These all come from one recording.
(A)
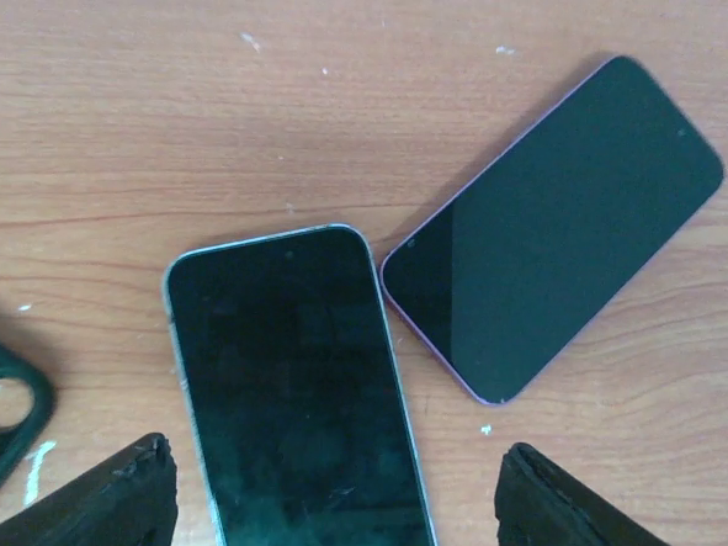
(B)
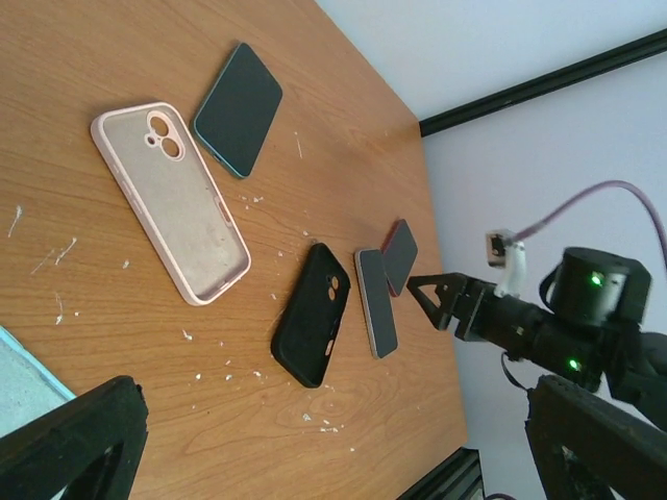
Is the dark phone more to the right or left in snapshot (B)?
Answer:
left
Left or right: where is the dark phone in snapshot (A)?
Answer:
right
